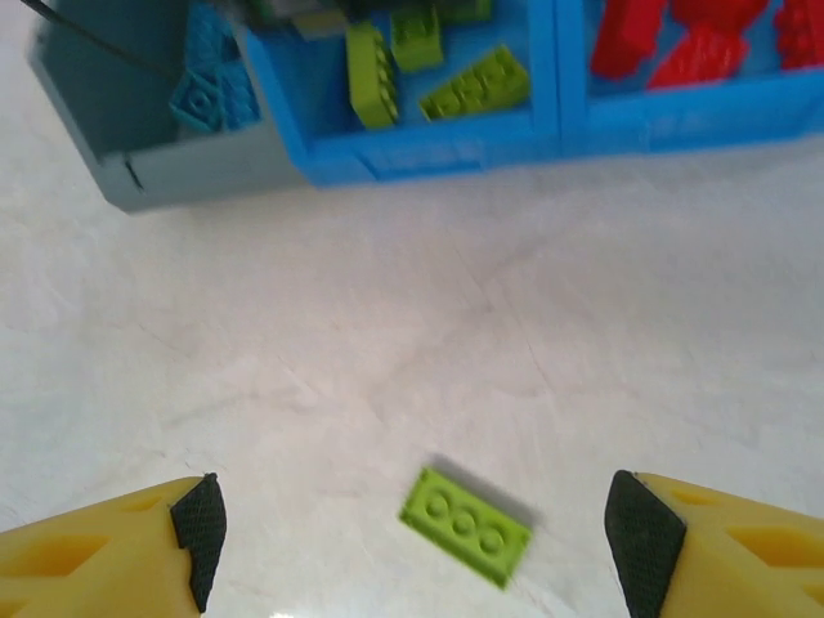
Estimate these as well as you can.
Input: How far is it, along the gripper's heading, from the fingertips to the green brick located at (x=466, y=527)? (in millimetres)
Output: approx. 114 millimetres
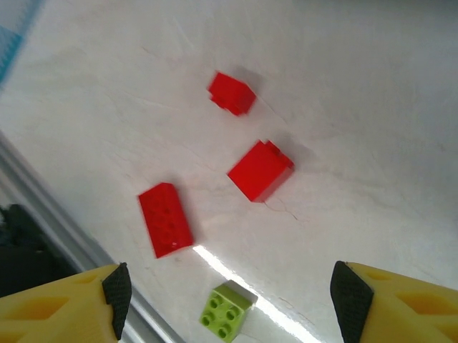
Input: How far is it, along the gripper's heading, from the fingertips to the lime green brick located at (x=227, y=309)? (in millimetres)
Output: approx. 85 millimetres
